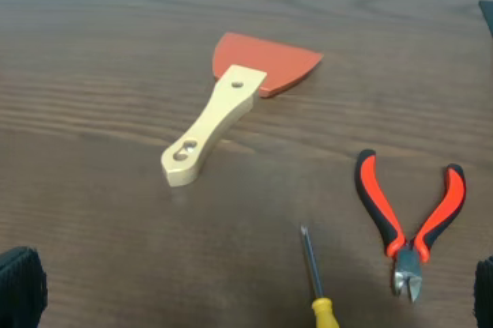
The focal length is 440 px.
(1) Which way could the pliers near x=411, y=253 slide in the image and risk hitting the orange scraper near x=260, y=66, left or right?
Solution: left
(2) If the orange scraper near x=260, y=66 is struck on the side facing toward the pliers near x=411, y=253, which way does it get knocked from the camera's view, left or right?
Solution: left
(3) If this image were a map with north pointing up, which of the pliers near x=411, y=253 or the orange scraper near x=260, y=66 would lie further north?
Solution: the orange scraper
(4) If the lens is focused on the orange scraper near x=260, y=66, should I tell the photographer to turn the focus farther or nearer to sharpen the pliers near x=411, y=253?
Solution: nearer
